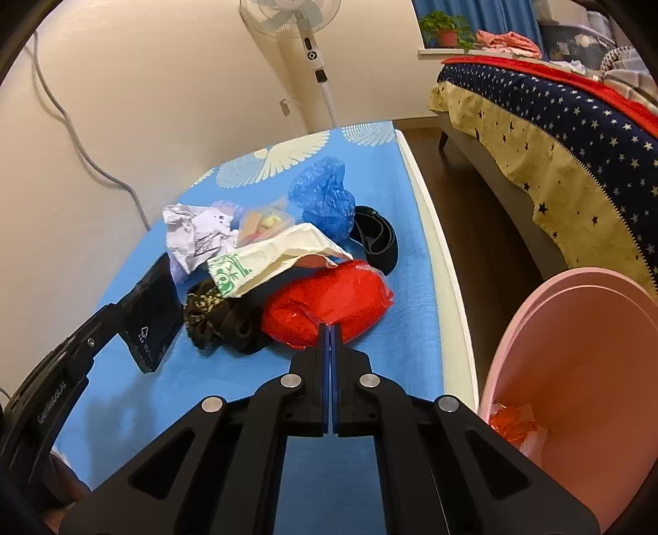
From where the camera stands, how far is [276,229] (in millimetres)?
219

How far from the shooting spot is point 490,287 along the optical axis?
54.9cm

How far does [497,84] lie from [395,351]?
1.843ft

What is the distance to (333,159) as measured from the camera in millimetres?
215

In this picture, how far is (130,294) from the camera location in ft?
0.444

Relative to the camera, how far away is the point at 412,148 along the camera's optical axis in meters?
1.133

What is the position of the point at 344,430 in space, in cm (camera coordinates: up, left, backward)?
(-4.7, -0.5, -6.4)

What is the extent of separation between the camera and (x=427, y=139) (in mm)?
1161

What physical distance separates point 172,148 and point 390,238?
534mm

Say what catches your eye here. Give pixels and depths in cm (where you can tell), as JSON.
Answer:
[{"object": "pink bin", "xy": [576, 371]}, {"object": "black snack wrapper", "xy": [153, 319], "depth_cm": 15.7}, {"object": "red plastic bag", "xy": [329, 305], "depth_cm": 14.5}]

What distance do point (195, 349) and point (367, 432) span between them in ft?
0.575

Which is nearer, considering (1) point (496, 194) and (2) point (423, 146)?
(1) point (496, 194)

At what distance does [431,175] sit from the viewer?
3.087 feet

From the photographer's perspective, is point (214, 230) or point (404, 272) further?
point (214, 230)

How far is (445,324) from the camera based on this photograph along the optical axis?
0.462 feet

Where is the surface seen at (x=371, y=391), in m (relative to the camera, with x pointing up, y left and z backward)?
(-0.037, -0.013, -0.071)

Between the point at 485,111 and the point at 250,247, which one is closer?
the point at 250,247

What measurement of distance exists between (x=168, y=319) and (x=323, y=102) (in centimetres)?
144.9
